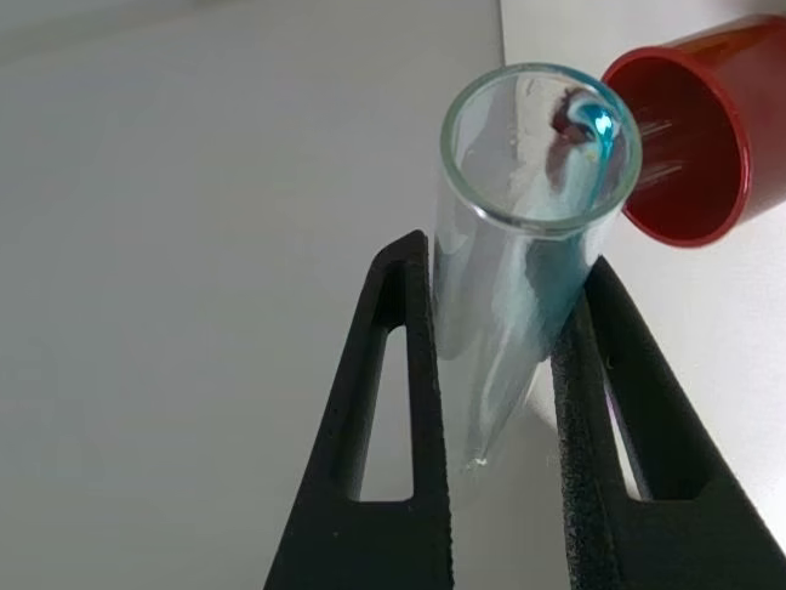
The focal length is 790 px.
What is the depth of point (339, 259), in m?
0.524
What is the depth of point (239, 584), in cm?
59.6
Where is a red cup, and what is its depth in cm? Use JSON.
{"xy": [750, 96], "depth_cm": 28.2}
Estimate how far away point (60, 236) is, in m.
0.420
